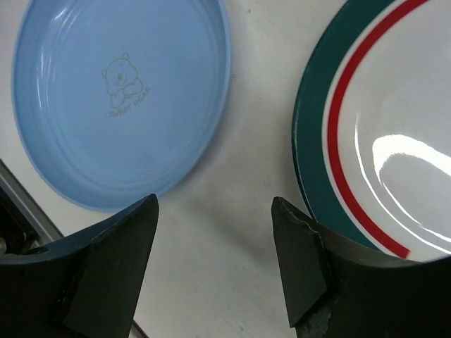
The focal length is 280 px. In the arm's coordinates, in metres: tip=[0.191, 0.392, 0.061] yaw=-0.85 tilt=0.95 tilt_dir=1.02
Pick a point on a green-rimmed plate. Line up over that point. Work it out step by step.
Green-rimmed plate: at (371, 139)
Spot straight below the gripper: (239, 198)
Gap right in the image ≈ 0.080 m
Gap up in the image ≈ 0.036 m
Image right, in the arm's axes = (cos(yaw), sin(yaw)) = (cos(-0.85), sin(-0.85)) = (0.660, -0.751)
Image up, in the arm's axes = (-sin(yaw), cos(yaw)) = (0.751, 0.660)
Move = gap right * image right + gap up * image up = 0.080 * (0.660, -0.751) + 0.036 * (0.751, 0.660) = (0.080, -0.036) m
Goal = tip + move = (0.191, 0.392) + (0.080, -0.036) = (0.271, 0.356) m
Length of the move = sqrt(0.080^2 + (-0.036)^2) = 0.088 m
Lined up to begin with (within 0.02 m)? 0.088 >= 0.02, so no
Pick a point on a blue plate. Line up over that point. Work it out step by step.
Blue plate: at (121, 81)
Spot straight below the gripper: (239, 198)
Gap right in the image ≈ -0.095 m
Gap up in the image ≈ 0.089 m
Image right, in the arm's axes = (cos(yaw), sin(yaw)) = (cos(-0.85), sin(-0.85)) = (0.660, -0.751)
Image up, in the arm's axes = (-sin(yaw), cos(yaw)) = (0.751, 0.660)
Move = gap right * image right + gap up * image up = -0.095 * (0.660, -0.751) + 0.089 * (0.751, 0.660) = (0.004, 0.130) m
Goal = tip + move = (0.191, 0.392) + (0.004, 0.130) = (0.195, 0.522) m
Length of the move = sqrt(0.004^2 + 0.130^2) = 0.130 m
Lined up to begin with (within 0.02 m)? 0.130 >= 0.02, so no
